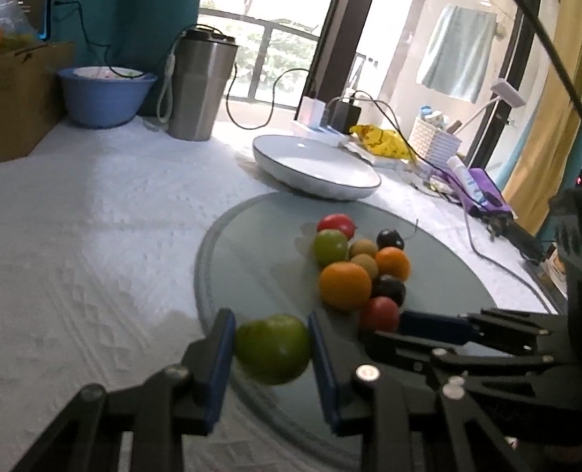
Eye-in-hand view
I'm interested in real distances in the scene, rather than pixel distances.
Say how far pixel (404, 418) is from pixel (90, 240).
About 0.212 m apart.
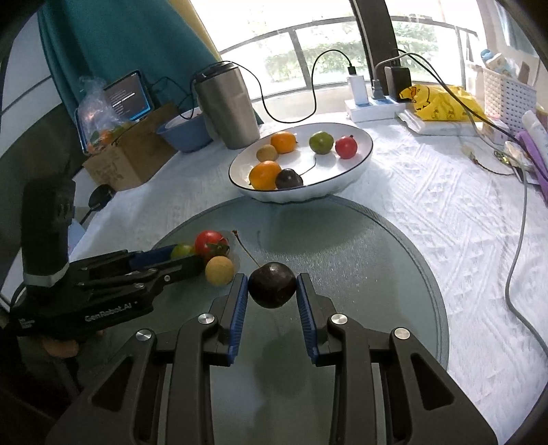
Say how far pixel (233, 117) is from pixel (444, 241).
About 0.357 m apart.
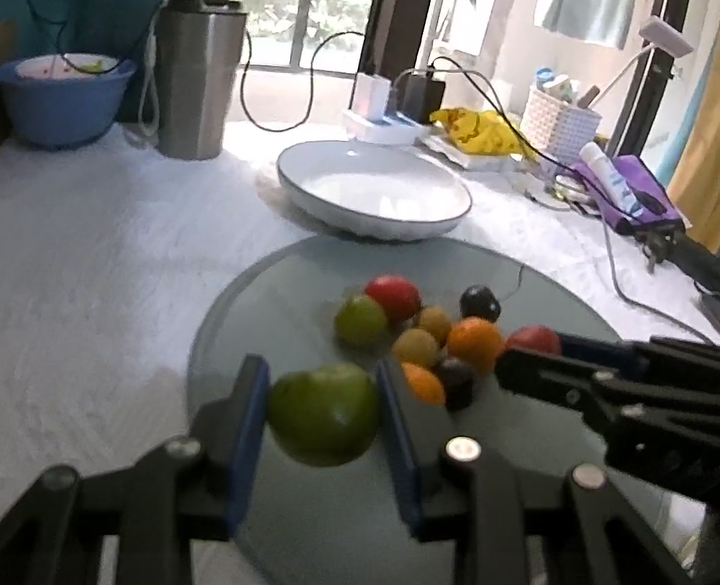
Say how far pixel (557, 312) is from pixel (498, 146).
About 0.298 m apart.
